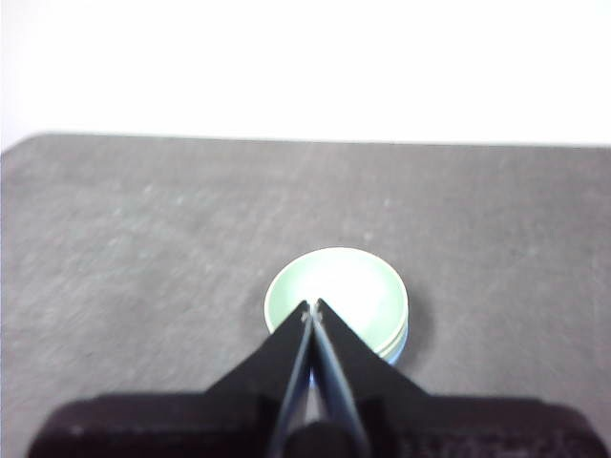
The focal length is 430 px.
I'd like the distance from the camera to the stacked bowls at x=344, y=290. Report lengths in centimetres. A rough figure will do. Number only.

46

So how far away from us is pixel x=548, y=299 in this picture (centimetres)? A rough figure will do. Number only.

48

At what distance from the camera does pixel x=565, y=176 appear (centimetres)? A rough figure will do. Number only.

66

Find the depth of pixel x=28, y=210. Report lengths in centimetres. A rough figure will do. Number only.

75

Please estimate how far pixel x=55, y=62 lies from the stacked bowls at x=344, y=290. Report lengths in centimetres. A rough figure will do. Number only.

80

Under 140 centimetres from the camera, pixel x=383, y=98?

yes

